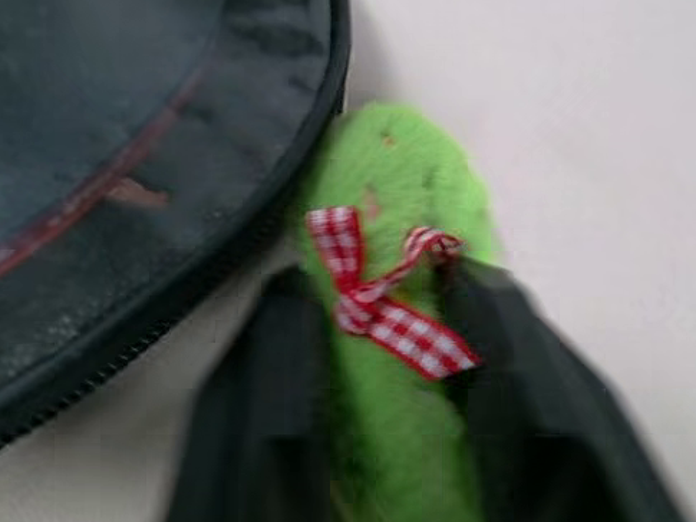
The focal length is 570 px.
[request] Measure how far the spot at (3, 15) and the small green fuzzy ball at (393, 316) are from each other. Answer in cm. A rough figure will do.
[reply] 9 cm
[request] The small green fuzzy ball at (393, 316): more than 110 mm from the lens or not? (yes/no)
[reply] no
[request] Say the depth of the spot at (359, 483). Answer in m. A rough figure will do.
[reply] 0.08 m
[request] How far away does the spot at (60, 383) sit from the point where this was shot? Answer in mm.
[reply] 75 mm
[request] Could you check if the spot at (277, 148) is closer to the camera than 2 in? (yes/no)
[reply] no
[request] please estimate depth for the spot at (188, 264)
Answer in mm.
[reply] 88 mm
